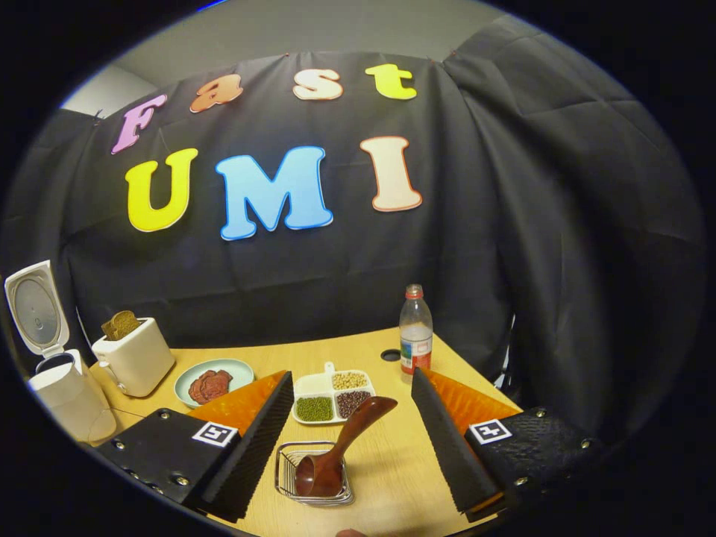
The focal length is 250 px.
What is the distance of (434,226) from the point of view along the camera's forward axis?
760 mm

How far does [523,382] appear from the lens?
0.53 meters

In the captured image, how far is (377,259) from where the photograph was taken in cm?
75.1

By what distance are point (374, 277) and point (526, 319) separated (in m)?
0.49

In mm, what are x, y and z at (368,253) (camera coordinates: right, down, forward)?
(31, -51, 745)

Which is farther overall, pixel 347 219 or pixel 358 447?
pixel 347 219

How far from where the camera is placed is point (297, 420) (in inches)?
12.74

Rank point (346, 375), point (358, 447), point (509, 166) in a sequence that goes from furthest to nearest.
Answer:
point (509, 166)
point (346, 375)
point (358, 447)

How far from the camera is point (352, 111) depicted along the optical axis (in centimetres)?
68.8

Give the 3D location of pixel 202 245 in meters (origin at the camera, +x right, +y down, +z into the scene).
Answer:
(-0.489, -0.084, 0.644)

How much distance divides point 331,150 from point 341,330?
66.5 centimetres

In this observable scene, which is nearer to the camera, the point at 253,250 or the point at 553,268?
the point at 553,268

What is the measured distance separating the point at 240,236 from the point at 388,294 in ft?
1.68

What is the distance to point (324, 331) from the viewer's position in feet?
2.46

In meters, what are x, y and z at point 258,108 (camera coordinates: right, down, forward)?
(-0.350, -0.652, 0.621)

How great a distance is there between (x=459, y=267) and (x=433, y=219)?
19.6cm

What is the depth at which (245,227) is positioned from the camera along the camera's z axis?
26.30 inches

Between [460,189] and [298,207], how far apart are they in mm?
525

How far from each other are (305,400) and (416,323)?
26.3 cm

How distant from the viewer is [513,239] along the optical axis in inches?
22.90

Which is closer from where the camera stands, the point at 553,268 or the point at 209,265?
the point at 553,268

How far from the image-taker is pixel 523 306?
1.834 ft

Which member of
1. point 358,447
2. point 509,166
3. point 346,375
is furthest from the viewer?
point 509,166
